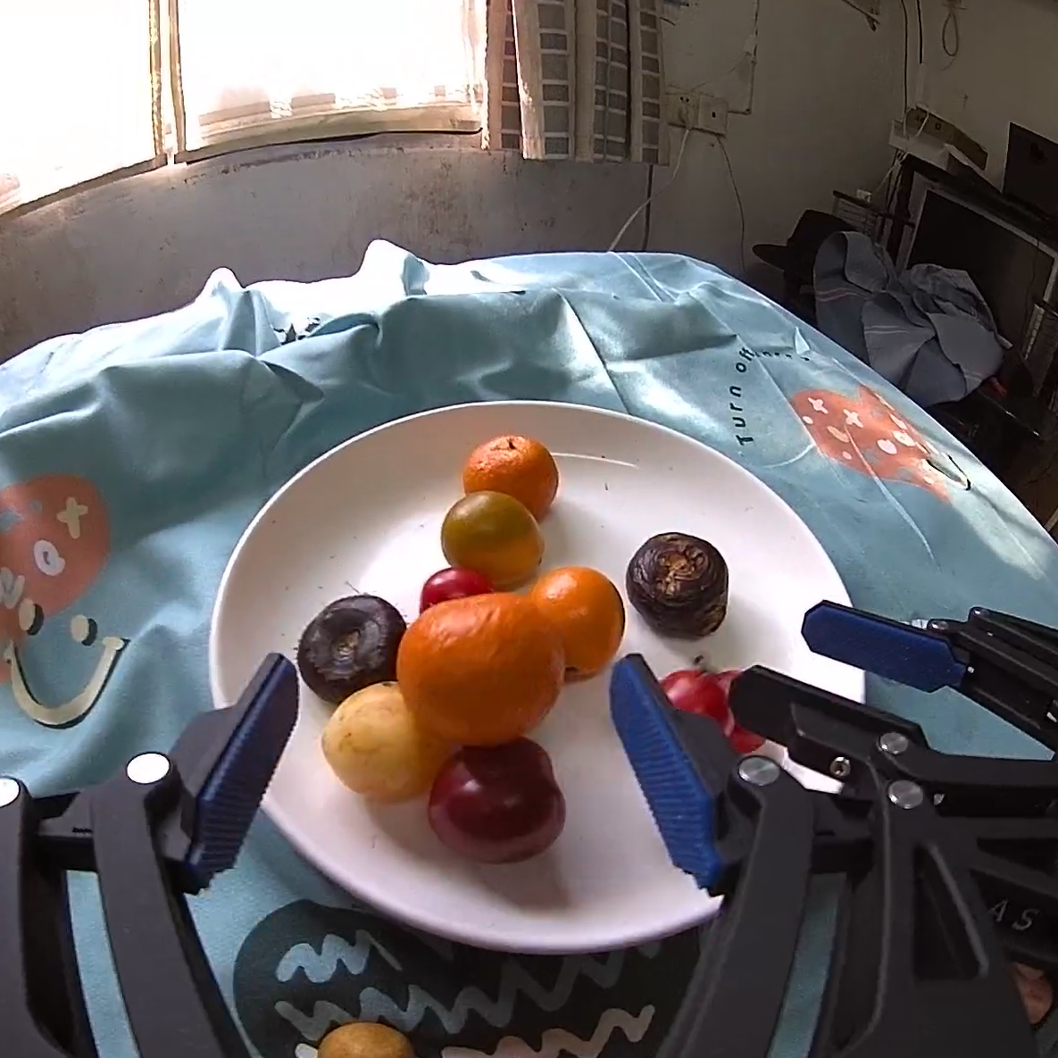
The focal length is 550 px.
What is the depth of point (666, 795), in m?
0.078
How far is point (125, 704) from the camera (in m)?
0.182
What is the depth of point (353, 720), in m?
0.154
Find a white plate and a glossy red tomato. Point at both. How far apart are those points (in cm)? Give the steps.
White plate: at (354, 520), depth ~ 25.2 cm
Glossy red tomato: at (444, 581), depth ~ 20.4 cm
Offset across the image ~ 4.8 cm
Depth offset = 25.2 - 20.4 = 4.8 cm
Total distance = sqrt(offset across the image**2 + depth offset**2) = sqrt(4.8**2 + 4.8**2) = 6.8 cm
